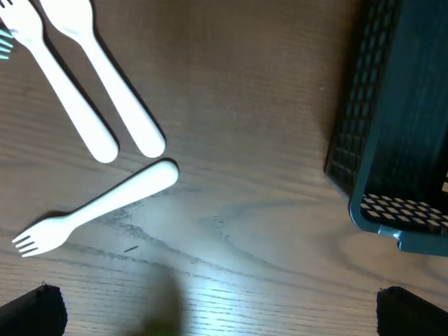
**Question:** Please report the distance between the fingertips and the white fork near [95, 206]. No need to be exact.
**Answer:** 9 in

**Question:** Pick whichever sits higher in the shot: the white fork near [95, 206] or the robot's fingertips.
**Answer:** the white fork near [95, 206]

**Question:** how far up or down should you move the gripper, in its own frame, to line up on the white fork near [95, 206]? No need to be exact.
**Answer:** 3 in down

